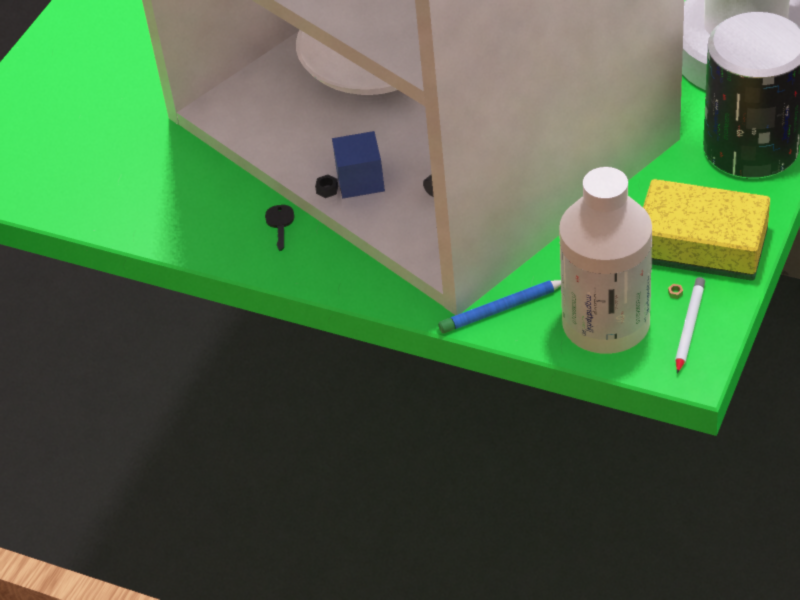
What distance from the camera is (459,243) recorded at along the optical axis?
1365 millimetres

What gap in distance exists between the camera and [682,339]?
1.371m

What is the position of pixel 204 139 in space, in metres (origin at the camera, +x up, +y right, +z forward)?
(0.130, -0.158, 1.563)

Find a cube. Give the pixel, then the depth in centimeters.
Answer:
(358, 164), 146.5 centimeters

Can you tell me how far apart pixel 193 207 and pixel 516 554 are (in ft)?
2.167

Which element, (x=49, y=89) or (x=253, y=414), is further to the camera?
(x=253, y=414)

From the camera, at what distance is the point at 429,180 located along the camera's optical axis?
147.0cm

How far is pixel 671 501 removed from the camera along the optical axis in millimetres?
2036

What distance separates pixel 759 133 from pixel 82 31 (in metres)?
0.602

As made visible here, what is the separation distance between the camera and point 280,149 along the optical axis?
1.532 m

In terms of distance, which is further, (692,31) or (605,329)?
(692,31)

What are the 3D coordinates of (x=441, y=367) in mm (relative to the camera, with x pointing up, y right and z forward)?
(-77, 47, 2190)

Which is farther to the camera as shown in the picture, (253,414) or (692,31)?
(253,414)

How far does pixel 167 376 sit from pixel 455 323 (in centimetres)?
87.5

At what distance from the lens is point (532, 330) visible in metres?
1.397

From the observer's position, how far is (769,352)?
2165 millimetres

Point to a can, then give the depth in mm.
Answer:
(753, 95), 1419 mm

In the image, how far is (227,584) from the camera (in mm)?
2010
